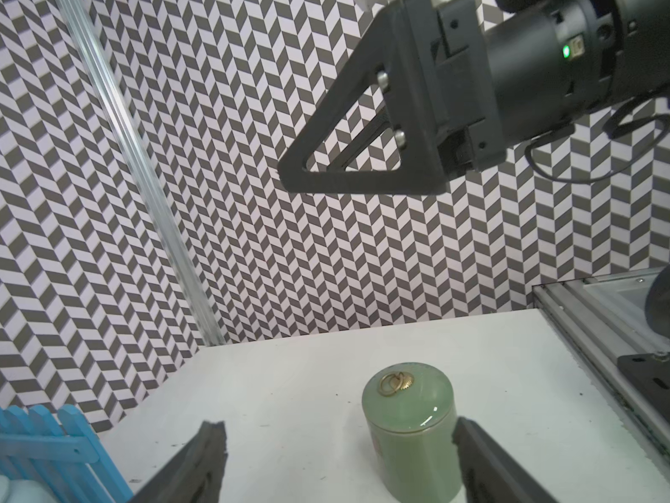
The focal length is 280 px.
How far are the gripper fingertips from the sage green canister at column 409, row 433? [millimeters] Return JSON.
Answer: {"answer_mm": 160}
